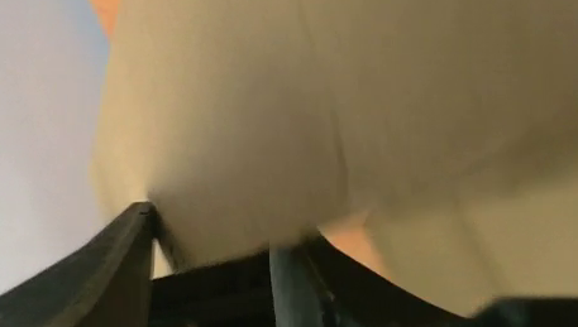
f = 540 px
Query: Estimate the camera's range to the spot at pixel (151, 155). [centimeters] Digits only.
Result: 14.8
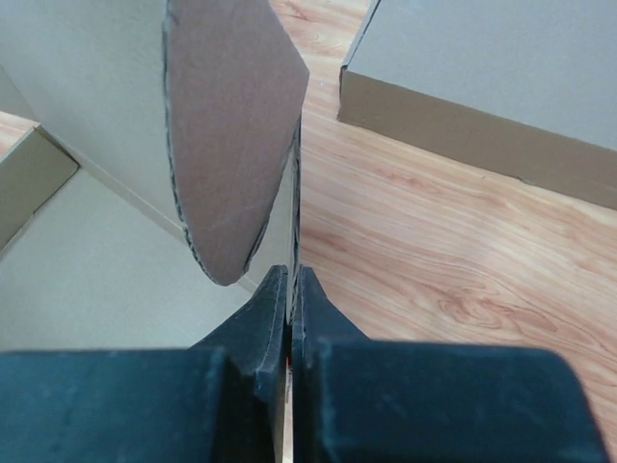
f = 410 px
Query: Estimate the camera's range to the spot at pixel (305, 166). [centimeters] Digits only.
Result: 35.8
